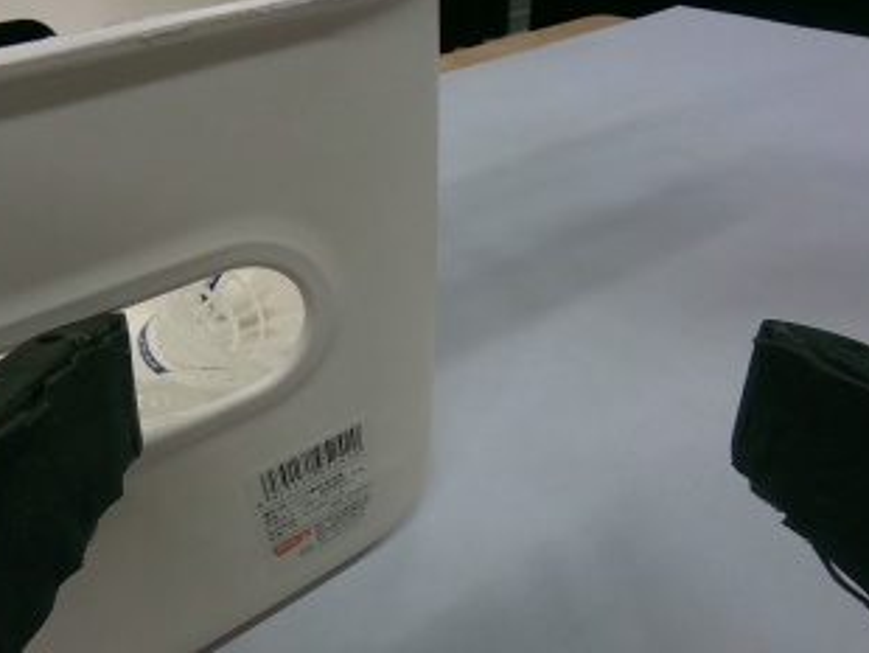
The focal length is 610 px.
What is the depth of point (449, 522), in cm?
18.5
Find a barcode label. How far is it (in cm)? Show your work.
Pixel: (309, 491)
Opposite edges: (262, 524), (364, 472)
Apparent size = sqrt((364 - 262)^2 + (524 - 472)^2) = 114 px
True size ≈ 2.9 cm
Distance = focal length * true size / apparent size = 610 * 2.9 / 114 = 15.5 cm
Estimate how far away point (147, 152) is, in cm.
8.7
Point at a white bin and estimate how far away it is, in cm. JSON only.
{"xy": [29, 183], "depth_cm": 8.0}
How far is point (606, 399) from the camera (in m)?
0.219
